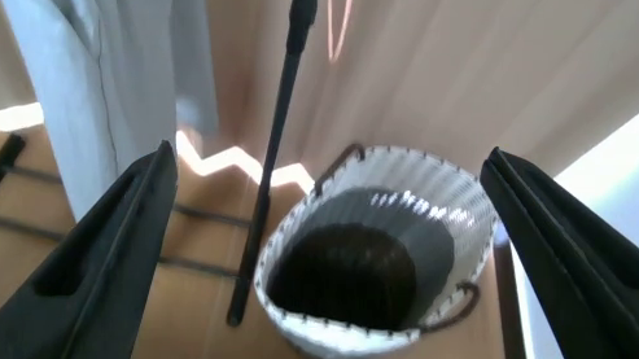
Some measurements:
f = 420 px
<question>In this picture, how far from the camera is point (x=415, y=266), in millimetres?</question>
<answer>It's about 1073 millimetres away.</answer>
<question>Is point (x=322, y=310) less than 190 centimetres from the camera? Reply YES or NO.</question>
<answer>YES.</answer>
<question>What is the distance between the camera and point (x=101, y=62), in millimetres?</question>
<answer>About 447 millimetres from the camera.</answer>
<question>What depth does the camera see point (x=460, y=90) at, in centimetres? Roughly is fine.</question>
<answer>It's about 100 centimetres away.</answer>
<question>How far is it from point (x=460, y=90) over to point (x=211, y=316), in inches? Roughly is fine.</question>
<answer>Close to 32 inches.</answer>
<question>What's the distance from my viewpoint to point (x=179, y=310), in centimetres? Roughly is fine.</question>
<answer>Estimated at 104 centimetres.</answer>
